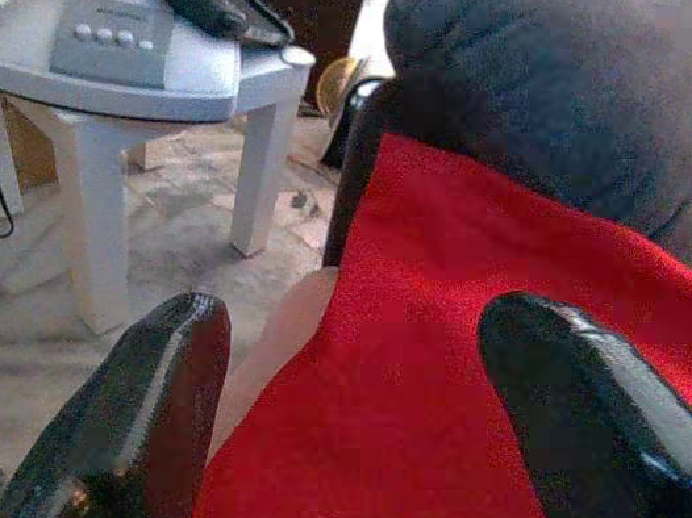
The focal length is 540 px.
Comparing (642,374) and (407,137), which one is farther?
(407,137)

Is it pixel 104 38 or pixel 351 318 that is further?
pixel 104 38

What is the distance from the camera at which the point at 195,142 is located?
1.07 meters

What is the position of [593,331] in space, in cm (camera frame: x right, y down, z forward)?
(3.6, 1.1, 7.8)

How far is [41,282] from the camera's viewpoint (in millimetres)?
748

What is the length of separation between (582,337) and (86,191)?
0.57 metres

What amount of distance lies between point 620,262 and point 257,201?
0.60 meters

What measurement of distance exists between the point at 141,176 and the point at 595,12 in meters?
0.82

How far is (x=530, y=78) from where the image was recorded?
1.037 ft

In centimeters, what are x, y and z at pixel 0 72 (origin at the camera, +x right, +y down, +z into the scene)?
(-30.7, -16.6, 45.6)

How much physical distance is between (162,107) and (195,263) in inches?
15.52

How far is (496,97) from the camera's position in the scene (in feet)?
1.07

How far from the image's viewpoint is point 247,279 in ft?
2.82

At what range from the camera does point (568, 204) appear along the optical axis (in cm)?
32.5

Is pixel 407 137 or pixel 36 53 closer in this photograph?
pixel 407 137

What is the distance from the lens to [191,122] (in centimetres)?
51.8

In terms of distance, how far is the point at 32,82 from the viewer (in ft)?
1.50

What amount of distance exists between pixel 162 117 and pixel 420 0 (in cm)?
27.4

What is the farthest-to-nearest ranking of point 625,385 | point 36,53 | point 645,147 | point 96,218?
point 96,218
point 36,53
point 645,147
point 625,385

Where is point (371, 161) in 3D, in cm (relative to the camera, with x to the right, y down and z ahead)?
(2.0, -7.8, 42.6)

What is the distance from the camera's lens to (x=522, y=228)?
0.34 m

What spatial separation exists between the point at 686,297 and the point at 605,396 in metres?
0.29

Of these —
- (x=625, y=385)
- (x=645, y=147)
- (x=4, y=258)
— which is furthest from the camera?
(x=4, y=258)
